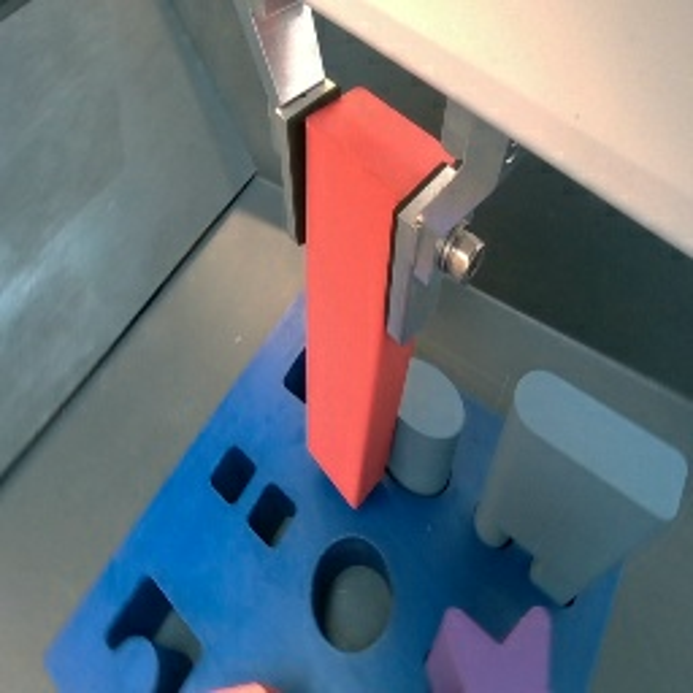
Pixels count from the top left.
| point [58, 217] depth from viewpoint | 35.9 centimeters |
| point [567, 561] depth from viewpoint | 17.7 centimeters |
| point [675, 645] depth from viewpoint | 23.6 centimeters |
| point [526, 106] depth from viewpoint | 7.2 centimeters |
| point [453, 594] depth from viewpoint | 21.6 centimeters |
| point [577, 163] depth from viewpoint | 7.0 centimeters |
